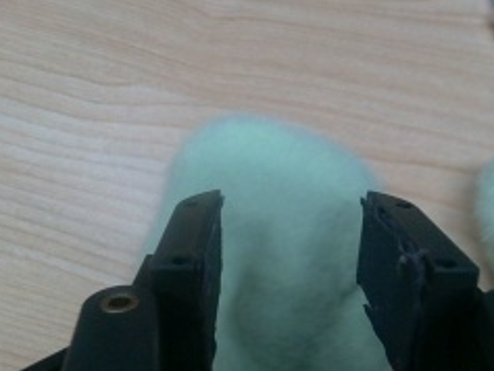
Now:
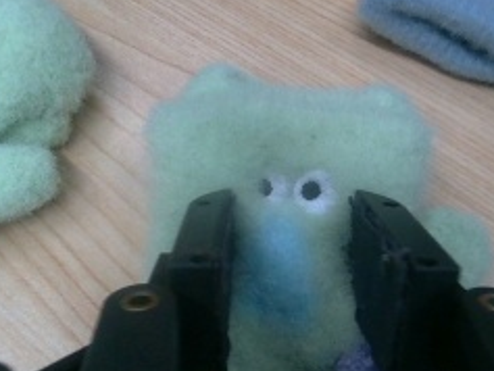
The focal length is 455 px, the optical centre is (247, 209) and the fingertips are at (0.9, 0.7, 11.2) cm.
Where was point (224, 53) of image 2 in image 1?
[441, 137]
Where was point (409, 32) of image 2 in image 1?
out of view
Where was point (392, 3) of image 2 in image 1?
out of view
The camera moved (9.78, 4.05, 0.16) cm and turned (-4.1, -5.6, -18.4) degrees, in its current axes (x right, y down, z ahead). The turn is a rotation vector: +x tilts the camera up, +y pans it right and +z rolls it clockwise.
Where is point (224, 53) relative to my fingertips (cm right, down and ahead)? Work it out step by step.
Same point in image 1: (441, 137)
Lens distortion: small
Without the rotation = (441, 137) rotated by (4.1, 5.6, 18.4) degrees = (517, 176)
Shift in x = 517 - 224 = 293 px
Pixels from centre = 517 - 247 = 270 px
Depth = (focal length * move right - pixels from centre * move ahead) / shift = (455 * 9.78 - 270 * 0.16) / 293 = (4449.9 - 43.2) / 293 = 4406.7 / 293 = 15.0 cm
Right of the camera = (x - centre x) * depth / focal length = (224 - 247) * 15.0 / 455 = -0.8 cm
Down from the camera = (y - centre y) * depth / focal length = (53 - 209) * 15.0 / 455 = -5.1 cm
From the fingertips = (right, down, depth) - fingertips = (-0.8, -5.1, 15.0) - (0.9, 0.7, 11.2) = (-1.7, -5.8, 3.8) cm
Would the fingertips close on that exact spot? no
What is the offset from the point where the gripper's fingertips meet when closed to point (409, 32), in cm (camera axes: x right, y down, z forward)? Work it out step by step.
Same point in image 1: out of view, so can't triangulate
Estimated depth ≈ 14.0 cm
Right of the camera = (x - centre x) * depth / focal length = (409 - 247) * 14.0 / 455 = 5.0 cm
Down from the camera = (y - centre y) * depth / focal length = (32 - 209) * 14.0 / 455 = -5.4 cm
From the fingertips = (right, down, depth) - fingertips = (5.0, -5.4, 14.0) - (0.9, 0.7, 11.2) = (4.1, -6.1, 2.8) cm
Would the fingertips close on that exact spot? no
